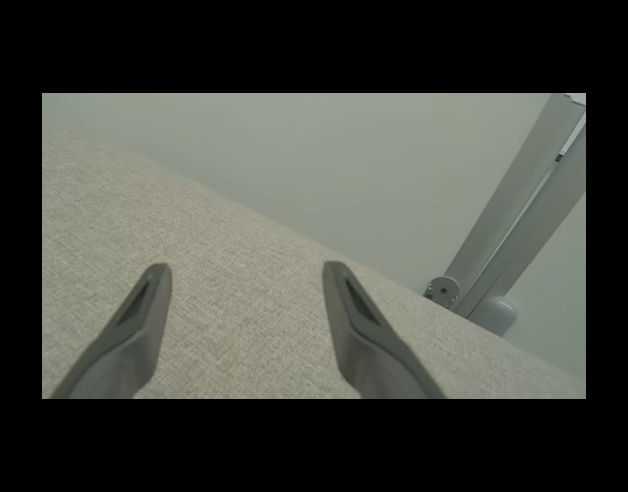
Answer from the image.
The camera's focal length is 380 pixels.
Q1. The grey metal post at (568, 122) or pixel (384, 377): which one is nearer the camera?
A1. pixel (384, 377)

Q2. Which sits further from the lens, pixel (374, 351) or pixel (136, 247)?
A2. pixel (136, 247)

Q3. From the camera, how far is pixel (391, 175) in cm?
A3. 51.0

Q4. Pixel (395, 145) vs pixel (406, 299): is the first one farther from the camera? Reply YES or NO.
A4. YES

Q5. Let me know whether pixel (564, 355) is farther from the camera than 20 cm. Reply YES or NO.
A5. YES

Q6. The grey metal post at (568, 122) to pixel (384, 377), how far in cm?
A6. 44.3

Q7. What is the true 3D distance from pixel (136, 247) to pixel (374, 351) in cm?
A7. 15.4

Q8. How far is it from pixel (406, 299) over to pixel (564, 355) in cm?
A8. 36.9

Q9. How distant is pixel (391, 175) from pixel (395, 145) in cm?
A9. 3.8

